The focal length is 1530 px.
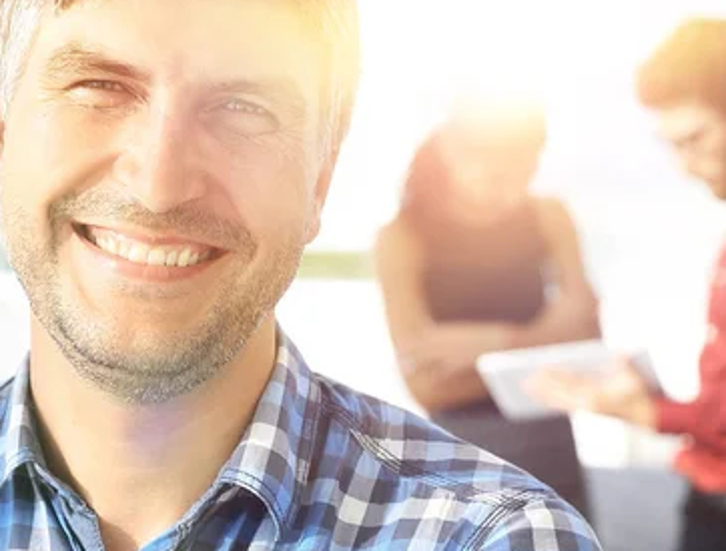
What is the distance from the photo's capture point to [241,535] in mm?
1175

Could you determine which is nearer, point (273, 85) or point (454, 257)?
point (273, 85)

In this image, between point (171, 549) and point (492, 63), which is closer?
point (171, 549)

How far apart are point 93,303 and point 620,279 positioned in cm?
161

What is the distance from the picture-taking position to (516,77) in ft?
8.74

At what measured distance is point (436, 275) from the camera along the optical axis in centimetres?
248

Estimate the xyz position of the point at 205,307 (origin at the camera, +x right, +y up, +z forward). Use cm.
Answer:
(-12, -3, 120)

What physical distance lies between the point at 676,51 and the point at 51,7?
5.63 ft

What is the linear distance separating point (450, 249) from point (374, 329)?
0.59 ft

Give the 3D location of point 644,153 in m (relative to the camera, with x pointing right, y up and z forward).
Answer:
(0.47, 0.21, 2.61)

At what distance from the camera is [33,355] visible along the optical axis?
4.16ft

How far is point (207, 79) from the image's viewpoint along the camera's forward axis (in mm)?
1158

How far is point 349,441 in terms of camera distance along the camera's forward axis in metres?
1.22

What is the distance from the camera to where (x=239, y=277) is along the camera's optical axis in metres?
1.19

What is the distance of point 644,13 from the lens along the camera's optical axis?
2662 mm

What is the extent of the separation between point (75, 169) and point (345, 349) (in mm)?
1368

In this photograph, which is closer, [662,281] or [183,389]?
[183,389]

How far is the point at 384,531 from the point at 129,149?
35 centimetres

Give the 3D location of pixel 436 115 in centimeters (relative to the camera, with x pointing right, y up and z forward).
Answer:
(12, 27, 258)

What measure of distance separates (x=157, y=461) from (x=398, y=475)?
20 centimetres

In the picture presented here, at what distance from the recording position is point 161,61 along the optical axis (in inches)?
45.2
